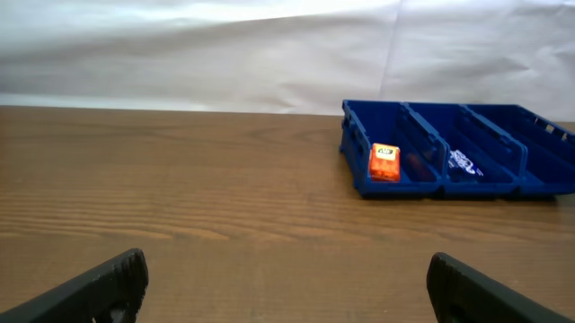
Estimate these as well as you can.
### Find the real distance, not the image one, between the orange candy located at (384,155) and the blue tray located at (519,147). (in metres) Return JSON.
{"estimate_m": 0.161}

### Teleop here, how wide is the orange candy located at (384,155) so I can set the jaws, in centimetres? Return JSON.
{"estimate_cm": 3.9}

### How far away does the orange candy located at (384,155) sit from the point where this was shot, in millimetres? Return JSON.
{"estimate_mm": 394}

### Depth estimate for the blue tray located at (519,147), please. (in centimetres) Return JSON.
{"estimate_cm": 35.8}

